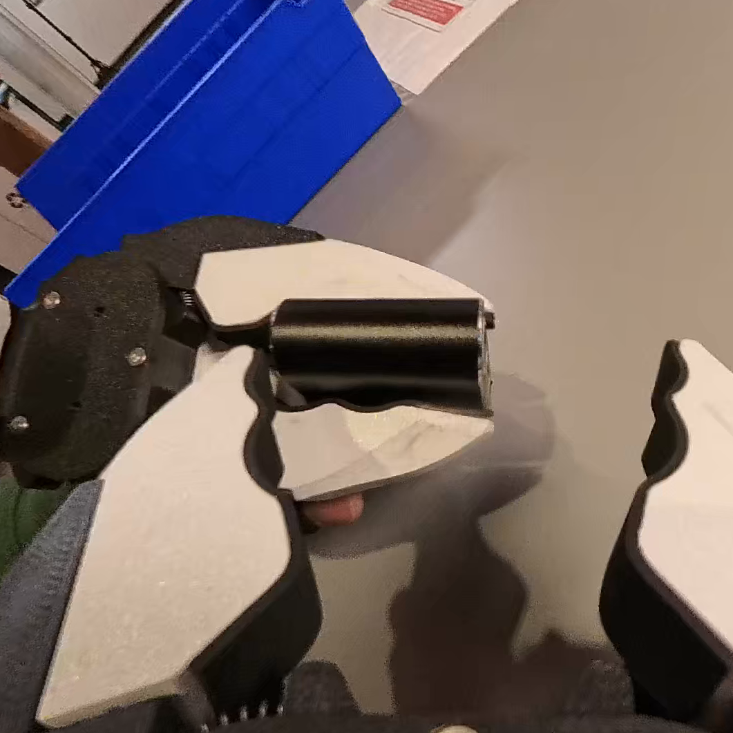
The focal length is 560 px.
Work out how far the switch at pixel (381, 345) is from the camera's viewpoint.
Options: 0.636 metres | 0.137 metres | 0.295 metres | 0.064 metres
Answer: 0.137 metres
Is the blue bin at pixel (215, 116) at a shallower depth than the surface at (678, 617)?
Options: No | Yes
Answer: No
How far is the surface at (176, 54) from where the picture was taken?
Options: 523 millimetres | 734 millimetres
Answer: 523 millimetres
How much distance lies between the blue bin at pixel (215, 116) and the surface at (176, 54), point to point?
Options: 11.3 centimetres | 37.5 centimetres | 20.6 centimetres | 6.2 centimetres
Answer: 20.6 centimetres
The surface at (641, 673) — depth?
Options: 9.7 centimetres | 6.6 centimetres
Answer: 6.6 centimetres
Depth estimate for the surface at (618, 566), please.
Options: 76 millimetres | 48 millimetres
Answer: 76 millimetres
